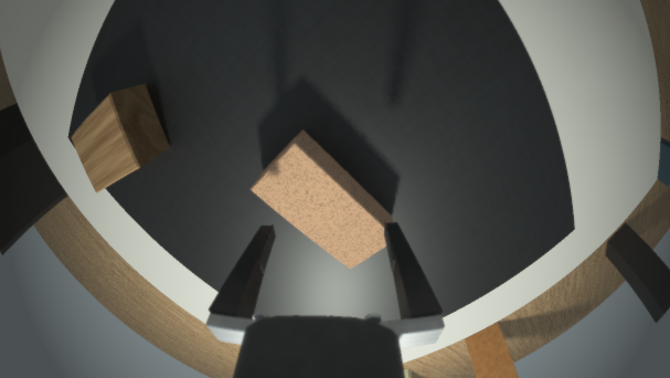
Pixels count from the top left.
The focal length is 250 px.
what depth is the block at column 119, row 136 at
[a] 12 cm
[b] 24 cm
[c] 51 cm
a
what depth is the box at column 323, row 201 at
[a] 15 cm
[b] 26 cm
a
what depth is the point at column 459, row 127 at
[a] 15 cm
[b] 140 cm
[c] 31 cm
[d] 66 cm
a
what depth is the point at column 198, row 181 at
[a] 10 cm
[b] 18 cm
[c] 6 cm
b
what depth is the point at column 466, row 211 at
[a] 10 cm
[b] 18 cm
b
